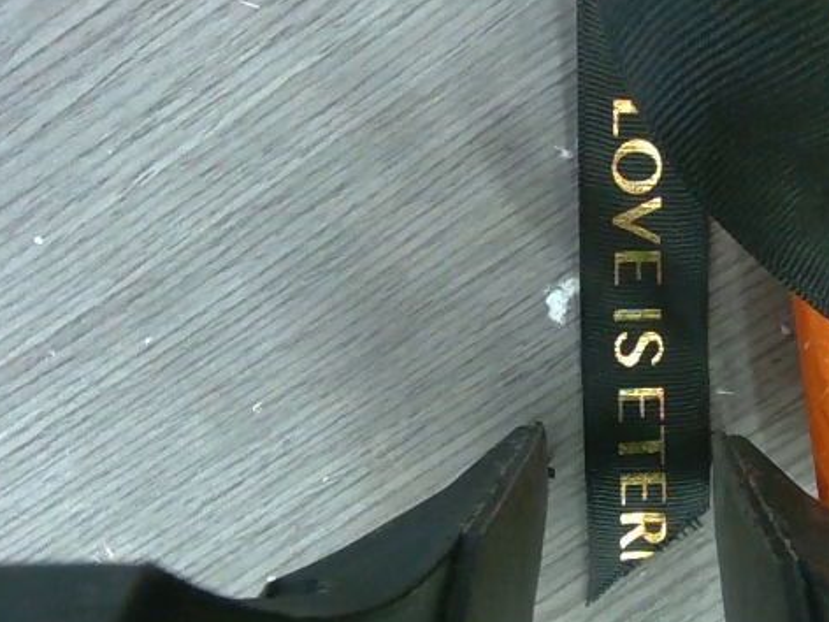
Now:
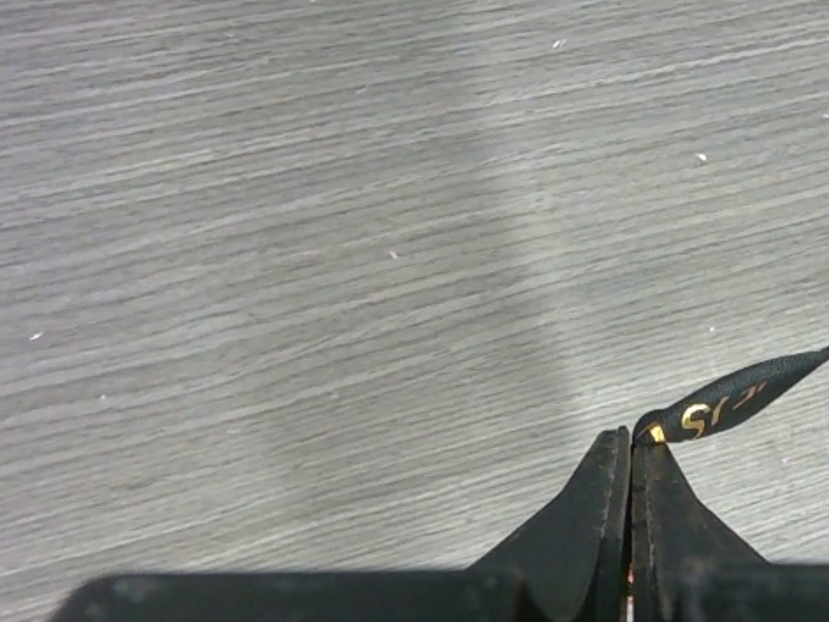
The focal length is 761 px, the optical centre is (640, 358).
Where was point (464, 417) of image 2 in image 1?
out of view
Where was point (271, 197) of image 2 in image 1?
out of view
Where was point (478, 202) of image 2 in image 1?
out of view
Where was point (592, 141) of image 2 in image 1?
out of view
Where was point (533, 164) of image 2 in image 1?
out of view
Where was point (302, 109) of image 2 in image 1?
out of view
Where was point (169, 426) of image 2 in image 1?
out of view
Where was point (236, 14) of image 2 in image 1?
out of view
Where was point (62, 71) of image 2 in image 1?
out of view
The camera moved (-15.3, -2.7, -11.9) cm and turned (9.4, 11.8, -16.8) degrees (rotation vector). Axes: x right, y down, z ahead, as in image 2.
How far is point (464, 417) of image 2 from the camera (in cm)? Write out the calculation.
Same point in image 1: out of view, so can't triangulate
Estimated depth ≈ 22.2 cm
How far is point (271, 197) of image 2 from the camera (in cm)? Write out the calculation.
Same point in image 1: out of view, so can't triangulate
Estimated depth ≈ 20.7 cm
